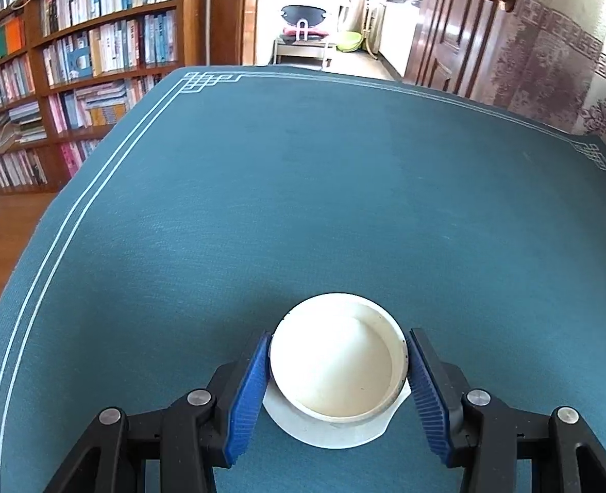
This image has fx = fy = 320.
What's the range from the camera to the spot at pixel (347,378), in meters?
Its depth is about 0.109 meters.
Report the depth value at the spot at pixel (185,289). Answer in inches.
That's 6.7 inches.
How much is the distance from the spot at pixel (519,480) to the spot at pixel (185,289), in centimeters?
~21.3 centimeters
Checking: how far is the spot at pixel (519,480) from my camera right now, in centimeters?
It's 10.0 centimeters away.
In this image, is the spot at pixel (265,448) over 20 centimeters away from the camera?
No
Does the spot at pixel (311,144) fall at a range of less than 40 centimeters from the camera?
Yes
